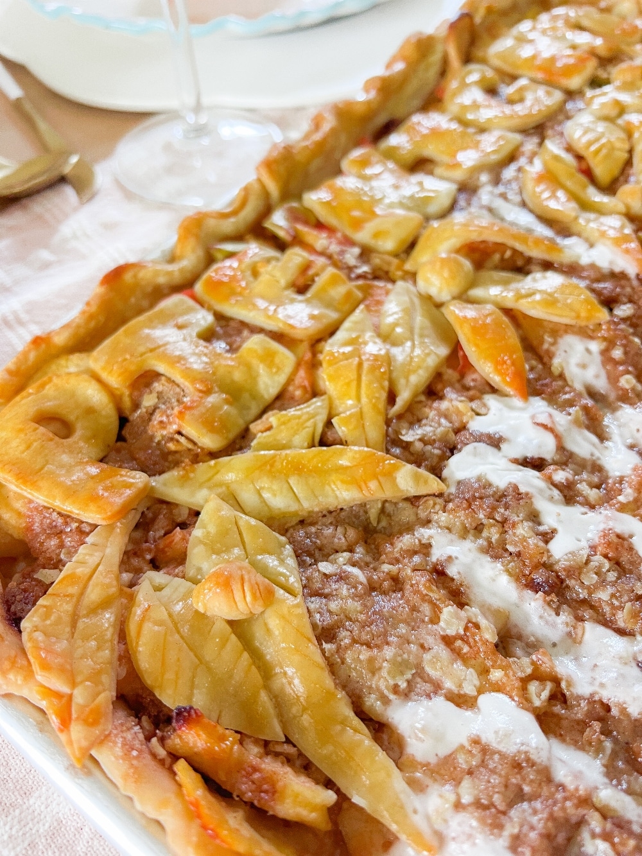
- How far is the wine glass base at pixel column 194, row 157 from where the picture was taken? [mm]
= 515
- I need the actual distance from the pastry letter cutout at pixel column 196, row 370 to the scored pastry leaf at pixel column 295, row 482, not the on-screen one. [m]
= 0.048
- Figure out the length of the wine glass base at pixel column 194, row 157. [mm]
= 71
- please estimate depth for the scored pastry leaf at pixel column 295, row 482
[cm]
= 32.3
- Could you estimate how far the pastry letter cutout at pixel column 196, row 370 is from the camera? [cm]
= 34.7
